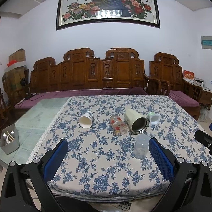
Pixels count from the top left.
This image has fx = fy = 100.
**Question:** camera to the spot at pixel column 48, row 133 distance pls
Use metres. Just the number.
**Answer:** 0.462

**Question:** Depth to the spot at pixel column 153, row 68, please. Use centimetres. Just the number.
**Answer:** 143.8

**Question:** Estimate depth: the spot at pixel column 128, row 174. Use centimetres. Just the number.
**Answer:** 27.2

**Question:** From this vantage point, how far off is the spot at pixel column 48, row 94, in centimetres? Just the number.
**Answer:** 140.4

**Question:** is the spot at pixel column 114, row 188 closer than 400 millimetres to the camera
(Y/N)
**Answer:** Y

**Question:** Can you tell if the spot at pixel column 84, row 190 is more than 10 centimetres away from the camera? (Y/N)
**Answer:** Y

